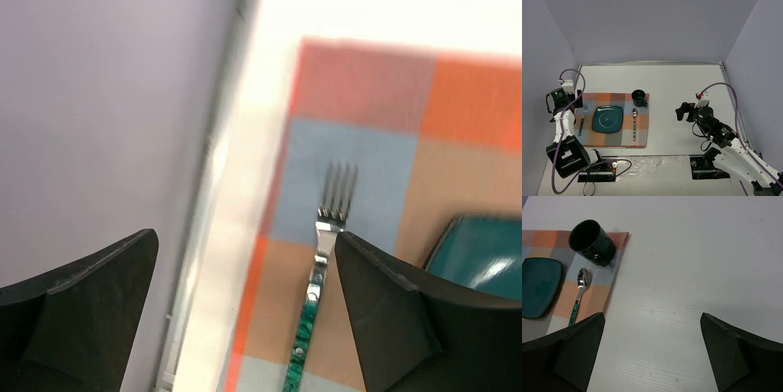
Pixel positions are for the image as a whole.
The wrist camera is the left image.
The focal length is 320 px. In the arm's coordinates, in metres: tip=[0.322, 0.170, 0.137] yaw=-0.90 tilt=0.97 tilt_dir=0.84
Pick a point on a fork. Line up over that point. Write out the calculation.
Fork: pixel (322, 278)
Going straight down, the gripper lands at: (286, 230)
Error right in the picture ~ 0.031 m
Error up in the picture ~ -0.038 m
Picture right, in the arm's axes = (cos(yaw), sin(yaw)) = (cos(-0.90), sin(-0.90)) = (0.622, -0.783)
Picture up, in the arm's axes = (-sin(yaw), cos(yaw)) = (0.783, 0.622)
Move = error right * picture right + error up * picture up = 0.031 * (0.622, -0.783) + (-0.038) * (0.783, 0.622) = (-0.010, -0.048) m
Goal = tip + move = (0.322, 0.170) + (-0.010, -0.048) = (0.312, 0.122) m
Length of the move = sqrt((-0.010)**2 + (-0.048)**2) = 0.049 m
Lined up before the move (within 0.02 m)? 0.049 >= 0.02, so no
